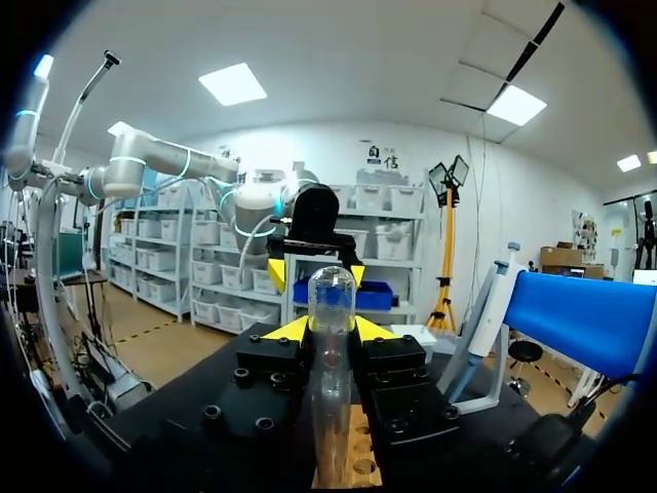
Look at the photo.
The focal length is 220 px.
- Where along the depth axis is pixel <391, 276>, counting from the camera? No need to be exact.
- 227 centimeters
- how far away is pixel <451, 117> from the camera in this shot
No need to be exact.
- 196 centimeters
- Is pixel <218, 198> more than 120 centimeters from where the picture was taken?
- no
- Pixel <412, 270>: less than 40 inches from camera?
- no
